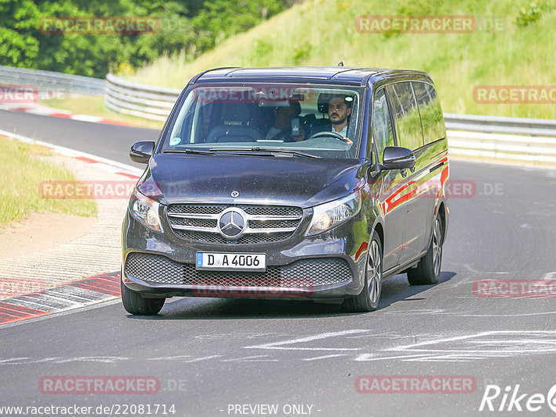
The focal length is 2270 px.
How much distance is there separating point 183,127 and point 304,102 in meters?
1.13

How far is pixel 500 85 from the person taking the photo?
232ft

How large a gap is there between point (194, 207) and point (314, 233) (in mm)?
974

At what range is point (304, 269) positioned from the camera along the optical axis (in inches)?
695

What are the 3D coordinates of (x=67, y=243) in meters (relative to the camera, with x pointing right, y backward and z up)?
(-2.58, -27.87, -0.43)

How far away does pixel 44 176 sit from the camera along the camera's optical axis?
37.5m

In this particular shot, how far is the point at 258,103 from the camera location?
19.9 metres

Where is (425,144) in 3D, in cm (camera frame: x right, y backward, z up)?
(151, -2338, 66)

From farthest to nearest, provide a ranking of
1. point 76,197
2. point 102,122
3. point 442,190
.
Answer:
point 102,122 → point 76,197 → point 442,190

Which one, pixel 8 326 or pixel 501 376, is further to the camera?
pixel 8 326

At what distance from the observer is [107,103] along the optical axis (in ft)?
246

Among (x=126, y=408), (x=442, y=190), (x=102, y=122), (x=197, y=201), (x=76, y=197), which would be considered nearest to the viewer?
(x=126, y=408)

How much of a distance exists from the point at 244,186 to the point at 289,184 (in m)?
0.35

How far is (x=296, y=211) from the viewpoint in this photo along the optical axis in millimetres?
17547

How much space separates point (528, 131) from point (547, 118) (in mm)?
9660

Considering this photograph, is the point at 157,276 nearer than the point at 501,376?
No

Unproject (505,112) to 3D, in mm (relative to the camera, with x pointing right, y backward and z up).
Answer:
(6653, -66398, 2796)

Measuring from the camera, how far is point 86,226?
3057 centimetres

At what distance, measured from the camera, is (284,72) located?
2095 cm

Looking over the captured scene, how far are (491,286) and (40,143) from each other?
28821mm

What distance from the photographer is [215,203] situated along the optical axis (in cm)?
1759

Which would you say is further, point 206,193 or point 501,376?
point 206,193

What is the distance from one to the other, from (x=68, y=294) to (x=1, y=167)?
17392mm
